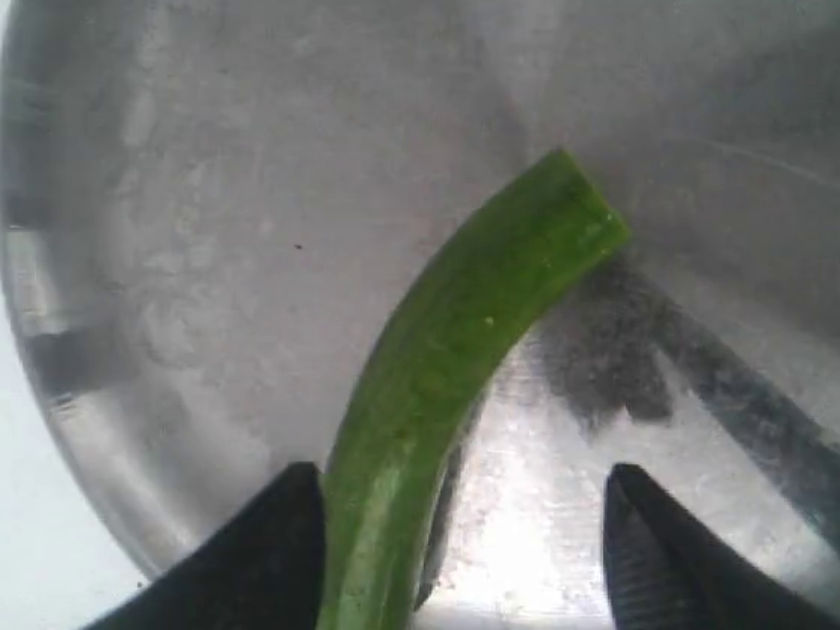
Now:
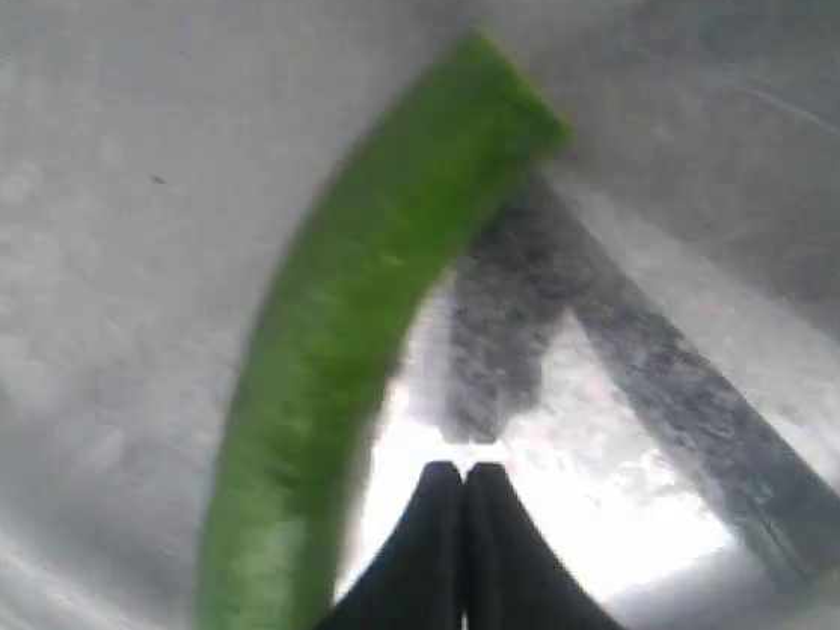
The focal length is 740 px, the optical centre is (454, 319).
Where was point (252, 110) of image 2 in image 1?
[366, 192]
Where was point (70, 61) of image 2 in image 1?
[243, 163]
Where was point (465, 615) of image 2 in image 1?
on the gripper
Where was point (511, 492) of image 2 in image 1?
on the gripper
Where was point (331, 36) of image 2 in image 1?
[424, 135]
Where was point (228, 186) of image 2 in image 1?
[348, 248]
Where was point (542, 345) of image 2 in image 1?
moved
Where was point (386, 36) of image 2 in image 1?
[464, 132]
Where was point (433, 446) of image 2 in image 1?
[504, 459]
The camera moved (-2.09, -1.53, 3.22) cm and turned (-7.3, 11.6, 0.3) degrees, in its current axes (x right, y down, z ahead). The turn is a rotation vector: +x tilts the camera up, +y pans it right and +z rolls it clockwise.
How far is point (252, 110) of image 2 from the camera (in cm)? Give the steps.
In image 1: (366, 192)
Lens distortion: small
With the camera's turn undone = (366, 192) rotated by (7.3, -11.6, -0.3) degrees = (201, 84)
Disparity in x = 201 - 252 = -51 px
Pixels from centre = 201 - 454 = -253 px
Depth = (focal length × move right - pixels from centre × move ahead) / disparity = (740 × (-2.09) - (-253) × 3.22) / (-51) = (-1546.6 - (-814.66)) / (-51) = -731.94 / (-51) = 14.4 cm
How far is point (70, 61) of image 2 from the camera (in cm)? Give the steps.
In image 1: (243, 163)
Lens distortion: small
With the camera's turn undone = (243, 163) rotated by (7.3, -11.6, -0.3) degrees = (55, 44)
Disparity in y = 44 - 61 = -17 px
Pixels from centre = 44 - 319 = -275 px
Depth = (focal length × move down - pixels from centre × move ahead) / disparity = (740 × (-1.53) - (-275) × 3.22) / (-17) = (-1132.2 - (-885.5)) / (-17) = -246.7 / (-17) = 14.5 cm
